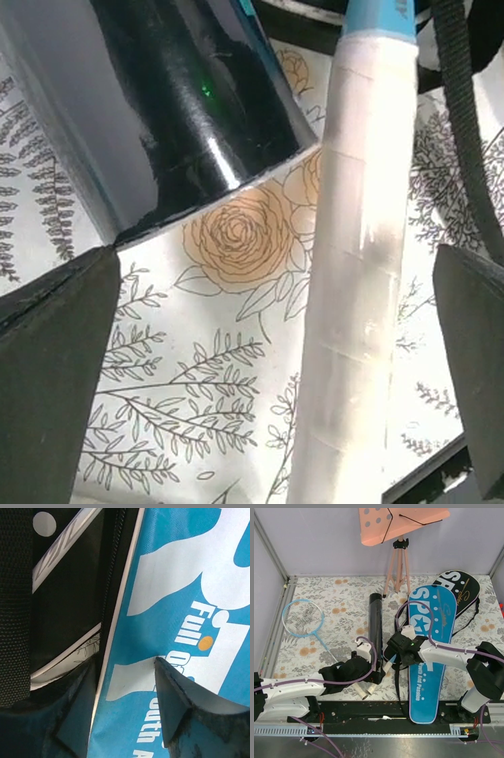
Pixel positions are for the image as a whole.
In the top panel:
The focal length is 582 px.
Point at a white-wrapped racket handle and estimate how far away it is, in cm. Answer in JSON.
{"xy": [353, 288], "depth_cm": 15.5}
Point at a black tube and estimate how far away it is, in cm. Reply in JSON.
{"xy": [122, 33], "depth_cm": 13.2}
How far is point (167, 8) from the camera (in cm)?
13.5
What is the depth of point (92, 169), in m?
0.138
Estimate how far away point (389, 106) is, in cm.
16.1
